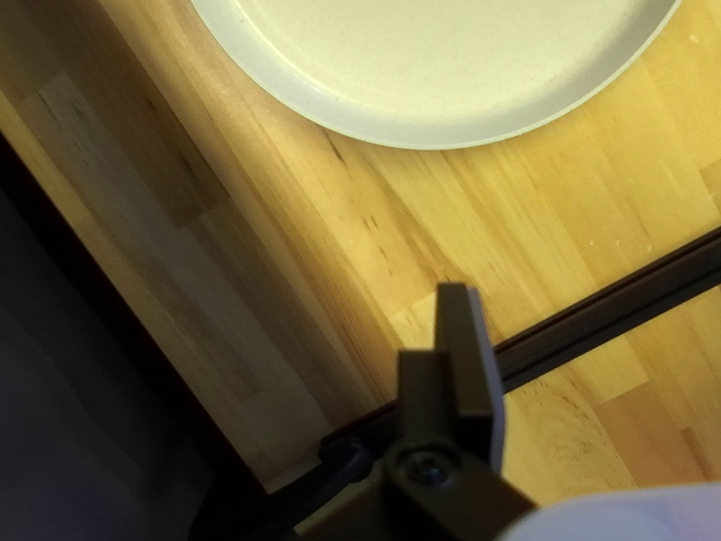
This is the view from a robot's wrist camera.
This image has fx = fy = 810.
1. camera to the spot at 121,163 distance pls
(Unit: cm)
About 43cm from the camera.
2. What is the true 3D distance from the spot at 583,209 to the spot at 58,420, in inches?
Roughly 13in.
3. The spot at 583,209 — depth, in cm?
Roughly 41cm from the viewpoint.
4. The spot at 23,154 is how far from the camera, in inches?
Maybe 17in.
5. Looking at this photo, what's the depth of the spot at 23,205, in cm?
47cm or so.
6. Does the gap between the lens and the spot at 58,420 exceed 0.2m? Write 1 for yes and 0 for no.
1
